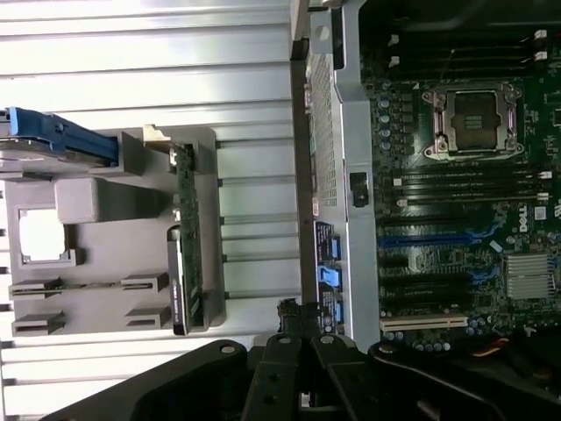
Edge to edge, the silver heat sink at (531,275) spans 4.8 cm.
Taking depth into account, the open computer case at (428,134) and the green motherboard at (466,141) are 4.0 cm apart.
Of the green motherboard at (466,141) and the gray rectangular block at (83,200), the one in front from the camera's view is the gray rectangular block.
